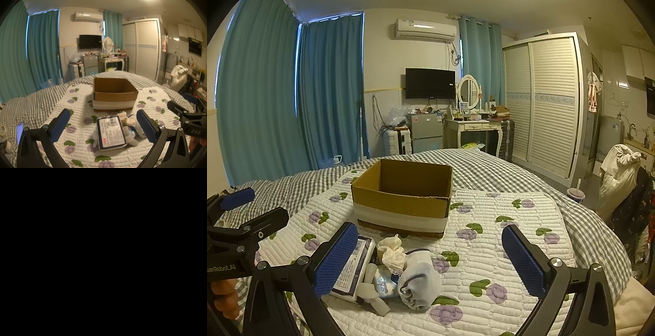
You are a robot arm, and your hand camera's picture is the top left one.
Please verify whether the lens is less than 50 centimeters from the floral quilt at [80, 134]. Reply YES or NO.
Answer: YES
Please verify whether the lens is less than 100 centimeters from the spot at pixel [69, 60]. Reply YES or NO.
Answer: NO
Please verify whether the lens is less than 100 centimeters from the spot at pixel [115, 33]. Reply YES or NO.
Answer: NO
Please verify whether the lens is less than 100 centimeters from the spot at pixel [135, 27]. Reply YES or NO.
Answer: NO
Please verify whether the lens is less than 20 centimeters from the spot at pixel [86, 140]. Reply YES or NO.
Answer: NO
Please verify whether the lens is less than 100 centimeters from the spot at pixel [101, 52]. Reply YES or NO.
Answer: NO
